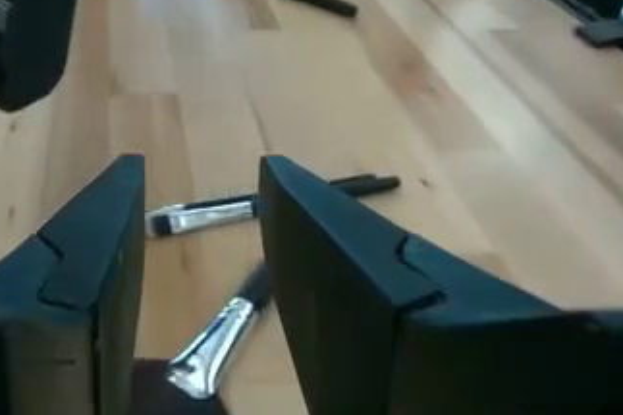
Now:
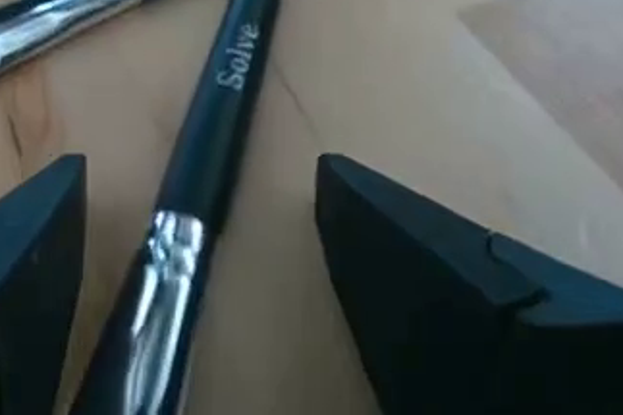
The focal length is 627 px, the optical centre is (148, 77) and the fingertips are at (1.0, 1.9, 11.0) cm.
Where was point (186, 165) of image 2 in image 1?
[250, 282]
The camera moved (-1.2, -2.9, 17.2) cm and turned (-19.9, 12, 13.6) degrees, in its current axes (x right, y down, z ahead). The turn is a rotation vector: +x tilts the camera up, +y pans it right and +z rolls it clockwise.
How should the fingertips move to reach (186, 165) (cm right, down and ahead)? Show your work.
In image 1: (250, 282)
Lens distortion: small
With the camera's turn undone = (250, 282) rotated by (19.9, -12, -13.6) degrees = (134, 45)
Shift in y = 45 - 165 = -120 px
Pixels from centre = 45 - 77 = -32 px
Depth = (focal length × move down - pixels from centre × move ahead) / shift = (627 × (-2.9) - (-32) × 17.2) / (-120) = (-1818.3 - (-550.4)) / (-120) = -1267.9 / (-120) = 10.6 cm
Right of the camera = (x - centre x) × depth / focal length = (186 - 148) × 10.6 / 627 = 0.6 cm
Down from the camera = (y - centre y) × depth / focal length = (165 - 77) × 10.6 / 627 = 1.5 cm
Offset = (right, down, depth) - fingertips = (0.6, 1.5, 10.6) - (1.0, 1.9, 11.0) = (-0.4, -0.4, -0.4) cm
Between the fingers? yes
